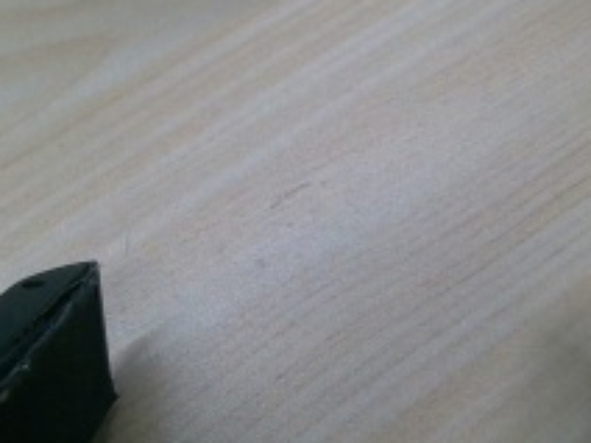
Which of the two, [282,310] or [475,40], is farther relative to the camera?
[475,40]

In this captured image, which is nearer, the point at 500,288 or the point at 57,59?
the point at 500,288

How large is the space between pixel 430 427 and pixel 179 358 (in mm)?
43

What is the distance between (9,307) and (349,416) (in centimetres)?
5.3

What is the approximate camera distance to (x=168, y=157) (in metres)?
0.124

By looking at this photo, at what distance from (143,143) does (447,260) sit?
65 mm

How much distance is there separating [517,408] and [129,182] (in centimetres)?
8.3

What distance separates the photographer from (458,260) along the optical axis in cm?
11.0

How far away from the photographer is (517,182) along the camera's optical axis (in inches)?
4.67

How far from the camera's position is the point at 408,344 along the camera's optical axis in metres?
0.102

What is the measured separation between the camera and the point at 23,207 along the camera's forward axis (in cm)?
11.9

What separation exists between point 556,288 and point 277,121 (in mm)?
64

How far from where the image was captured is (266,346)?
102 mm

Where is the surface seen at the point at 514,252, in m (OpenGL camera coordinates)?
(0.041, -0.006, -0.111)

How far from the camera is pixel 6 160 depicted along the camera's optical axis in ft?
0.410

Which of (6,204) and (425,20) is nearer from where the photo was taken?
(6,204)

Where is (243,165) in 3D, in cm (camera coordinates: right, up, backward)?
(-1.0, 1.1, -12.2)

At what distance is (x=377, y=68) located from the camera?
0.444 ft

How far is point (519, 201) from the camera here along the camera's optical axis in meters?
0.116

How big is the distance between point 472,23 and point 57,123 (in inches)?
3.74

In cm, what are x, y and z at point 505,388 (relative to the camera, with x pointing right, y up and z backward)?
(3.5, -2.8, -9.7)
